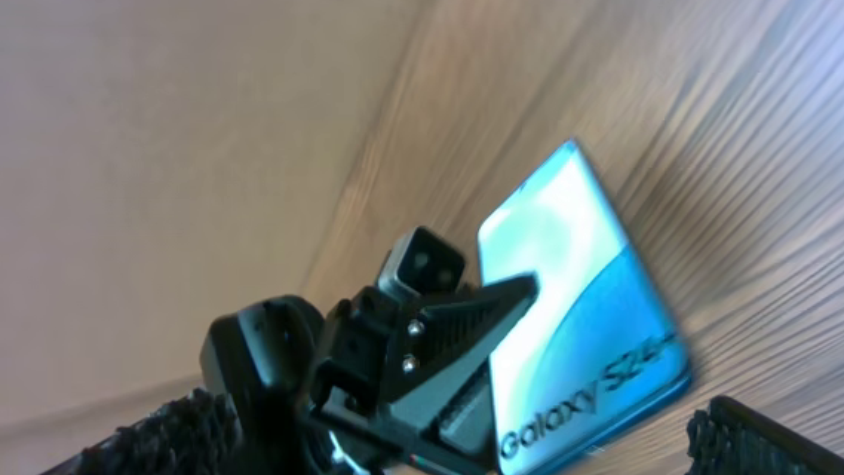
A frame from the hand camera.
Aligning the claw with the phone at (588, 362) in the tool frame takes 4 centimeters to the right and 3 centimeters down.
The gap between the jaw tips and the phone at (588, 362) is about 8 centimeters.
